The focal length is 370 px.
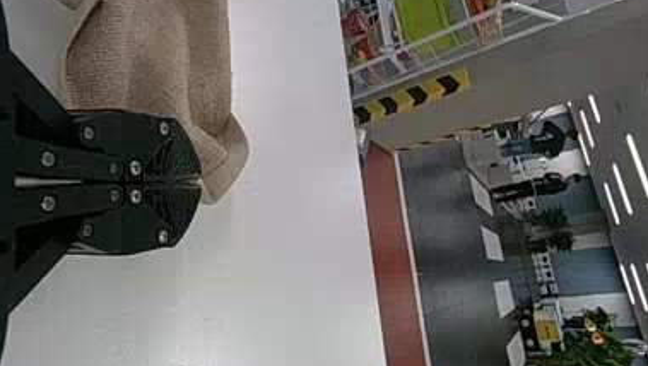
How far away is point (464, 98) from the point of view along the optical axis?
7.575 ft

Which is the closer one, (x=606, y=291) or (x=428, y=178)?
(x=428, y=178)

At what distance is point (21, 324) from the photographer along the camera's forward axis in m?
0.164

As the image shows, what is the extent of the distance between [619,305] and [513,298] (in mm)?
5251

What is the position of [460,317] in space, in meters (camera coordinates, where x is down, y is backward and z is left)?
(1.419, -3.913, -1.444)

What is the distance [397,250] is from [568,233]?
10649 millimetres

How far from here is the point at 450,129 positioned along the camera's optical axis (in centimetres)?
272.3

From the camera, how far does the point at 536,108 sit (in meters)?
2.496

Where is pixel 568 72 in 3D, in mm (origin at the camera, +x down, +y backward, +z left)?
(-634, -2104, -1405)

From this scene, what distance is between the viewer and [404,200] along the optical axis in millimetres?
3178

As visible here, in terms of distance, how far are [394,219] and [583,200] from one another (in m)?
10.504

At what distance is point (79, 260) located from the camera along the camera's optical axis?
191mm

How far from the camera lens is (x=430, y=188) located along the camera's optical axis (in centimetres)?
401.9

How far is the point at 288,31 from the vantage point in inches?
16.84

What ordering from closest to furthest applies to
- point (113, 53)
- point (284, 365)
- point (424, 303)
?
point (113, 53) < point (284, 365) < point (424, 303)

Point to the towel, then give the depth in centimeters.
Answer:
[149, 53], 23.6 centimeters

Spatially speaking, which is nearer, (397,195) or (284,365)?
(284,365)

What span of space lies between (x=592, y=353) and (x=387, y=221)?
7052 mm
